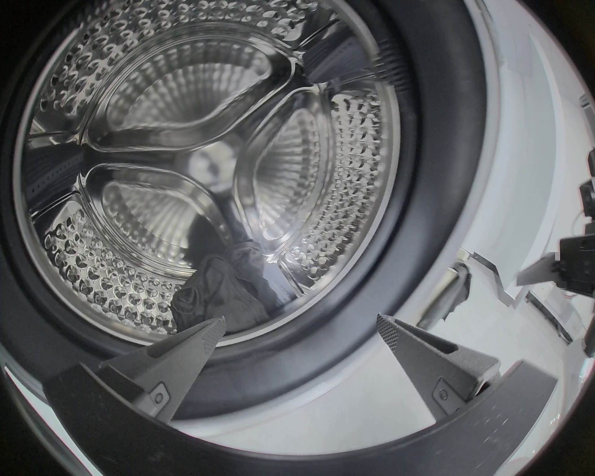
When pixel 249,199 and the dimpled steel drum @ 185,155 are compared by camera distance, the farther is pixel 249,199.
